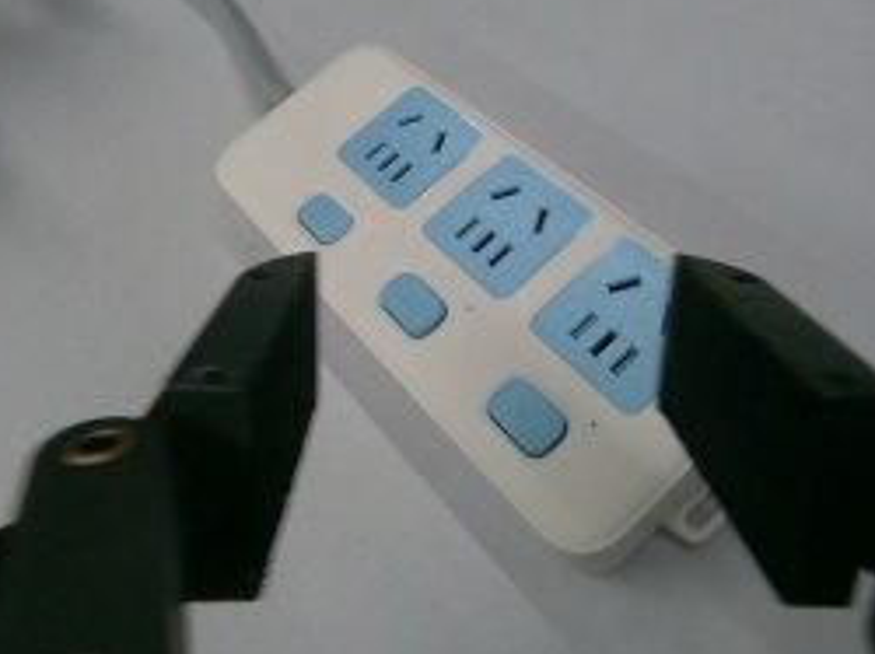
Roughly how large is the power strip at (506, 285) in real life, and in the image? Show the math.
Real size ≈ 17.4 cm
Edges: (315, 78), (723, 520)
Apparent size = √((723 - 315)² + (520 - 78)²) = 602 px
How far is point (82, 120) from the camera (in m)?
0.322
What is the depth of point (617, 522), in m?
0.156
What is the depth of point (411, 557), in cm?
19.2
